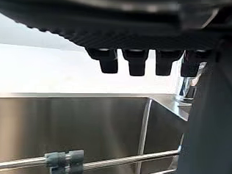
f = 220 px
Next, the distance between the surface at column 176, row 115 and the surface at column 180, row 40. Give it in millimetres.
358 millimetres or so.
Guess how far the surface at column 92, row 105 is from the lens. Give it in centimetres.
44.7 centimetres.
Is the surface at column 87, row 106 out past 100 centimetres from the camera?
no
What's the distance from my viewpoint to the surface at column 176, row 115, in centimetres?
Its depth is about 40.0 centimetres.
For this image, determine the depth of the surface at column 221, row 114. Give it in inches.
About 1.9 inches.
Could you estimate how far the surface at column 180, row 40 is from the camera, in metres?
Roughly 0.062 metres from the viewpoint.
